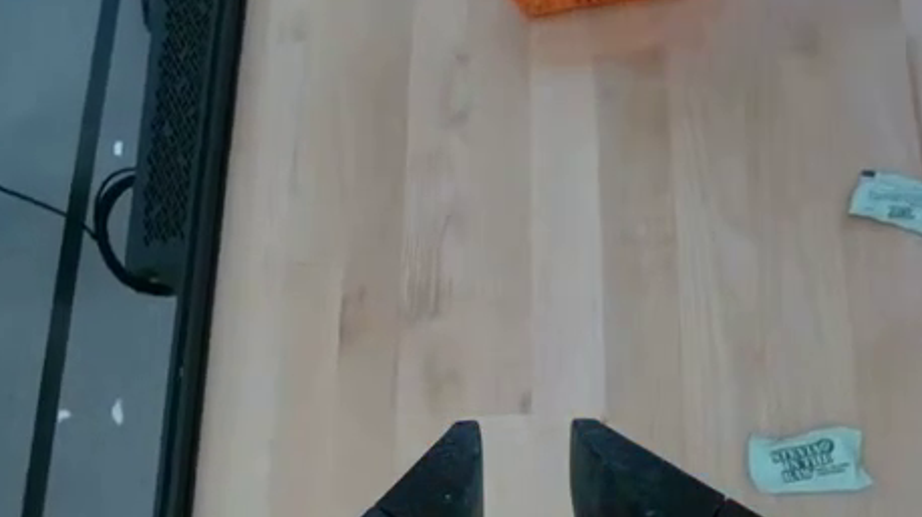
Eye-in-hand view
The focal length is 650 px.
Q1. If the image were rotated 180 degrees, which side would the pale green sachet located at (802, 463) be on, right or left?
A1. left

Q2. To centre the pale green sachet located at (802, 463), which direction would be productive to pan, right or left?
A2. right

